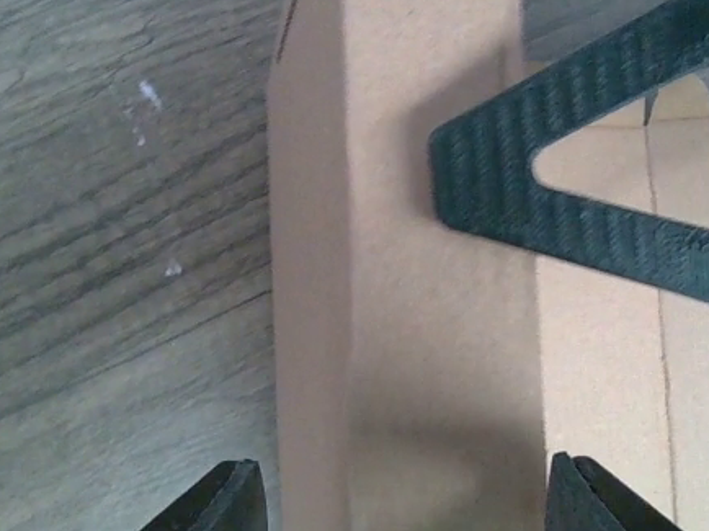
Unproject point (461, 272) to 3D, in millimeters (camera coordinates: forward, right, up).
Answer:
(98, 17, -1)

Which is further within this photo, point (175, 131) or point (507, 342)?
point (175, 131)

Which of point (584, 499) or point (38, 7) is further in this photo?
point (38, 7)

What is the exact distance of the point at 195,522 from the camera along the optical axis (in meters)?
0.073

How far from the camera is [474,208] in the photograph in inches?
3.64

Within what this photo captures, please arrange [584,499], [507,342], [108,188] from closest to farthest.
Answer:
1. [584,499]
2. [507,342]
3. [108,188]

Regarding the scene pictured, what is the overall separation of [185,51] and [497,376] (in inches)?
7.46

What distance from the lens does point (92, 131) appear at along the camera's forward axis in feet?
0.756

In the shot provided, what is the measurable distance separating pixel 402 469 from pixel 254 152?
16.7 centimetres

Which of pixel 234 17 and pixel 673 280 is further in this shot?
pixel 234 17

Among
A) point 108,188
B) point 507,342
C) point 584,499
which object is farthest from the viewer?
point 108,188

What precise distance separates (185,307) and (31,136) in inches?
3.08

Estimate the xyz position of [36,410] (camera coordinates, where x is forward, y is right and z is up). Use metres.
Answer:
(0.221, -0.105, -0.048)

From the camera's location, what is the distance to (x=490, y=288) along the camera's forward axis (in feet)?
0.321

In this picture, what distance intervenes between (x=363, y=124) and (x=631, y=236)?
0.043m

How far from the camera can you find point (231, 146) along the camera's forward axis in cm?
23.8

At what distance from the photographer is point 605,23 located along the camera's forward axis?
0.270 metres

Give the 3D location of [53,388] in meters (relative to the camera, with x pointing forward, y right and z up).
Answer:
(0.222, -0.101, -0.041)

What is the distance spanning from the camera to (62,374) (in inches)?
8.77

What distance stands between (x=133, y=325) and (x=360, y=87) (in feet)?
0.519

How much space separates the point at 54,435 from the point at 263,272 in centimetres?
8.8

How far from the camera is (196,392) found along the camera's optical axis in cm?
23.0

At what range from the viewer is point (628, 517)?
0.225ft
